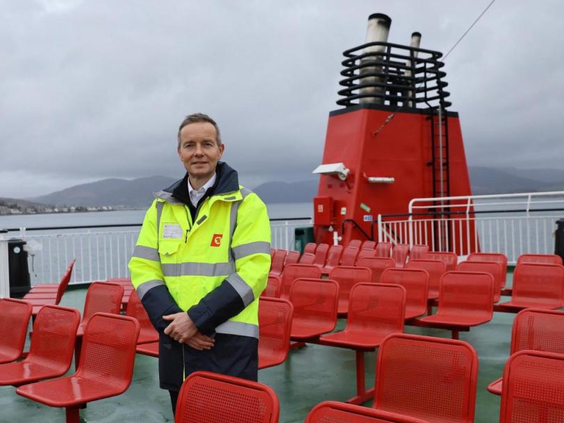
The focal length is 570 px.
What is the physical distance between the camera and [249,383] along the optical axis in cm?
219

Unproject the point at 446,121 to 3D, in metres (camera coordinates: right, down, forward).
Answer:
(4.11, -2.26, 14.29)

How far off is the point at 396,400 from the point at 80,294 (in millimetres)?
8401

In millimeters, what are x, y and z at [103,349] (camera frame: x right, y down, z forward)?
(-1088, 841, 3522)

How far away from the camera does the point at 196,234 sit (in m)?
2.55

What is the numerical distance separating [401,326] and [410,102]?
36.9 feet

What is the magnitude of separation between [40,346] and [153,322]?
68.9 inches

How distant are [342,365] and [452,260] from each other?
2.99m

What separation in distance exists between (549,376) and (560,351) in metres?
0.99

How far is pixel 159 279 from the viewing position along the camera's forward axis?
2.67m

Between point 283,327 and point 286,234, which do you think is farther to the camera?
point 286,234

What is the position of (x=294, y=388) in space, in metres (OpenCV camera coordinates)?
(0.10, 1.39, 4.50)

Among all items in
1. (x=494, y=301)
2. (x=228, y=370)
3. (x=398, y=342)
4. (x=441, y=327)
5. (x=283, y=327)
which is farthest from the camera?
(x=494, y=301)

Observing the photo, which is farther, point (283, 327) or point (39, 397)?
point (283, 327)

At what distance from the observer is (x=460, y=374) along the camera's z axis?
275 cm

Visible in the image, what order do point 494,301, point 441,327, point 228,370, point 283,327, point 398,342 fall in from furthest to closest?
point 494,301 → point 441,327 → point 283,327 → point 398,342 → point 228,370

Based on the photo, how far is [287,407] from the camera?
4050 millimetres

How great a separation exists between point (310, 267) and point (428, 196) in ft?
29.0

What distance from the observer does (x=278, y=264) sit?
349 inches

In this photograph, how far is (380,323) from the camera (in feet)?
14.8

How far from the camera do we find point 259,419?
211cm

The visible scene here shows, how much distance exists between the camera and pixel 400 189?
45.1 feet
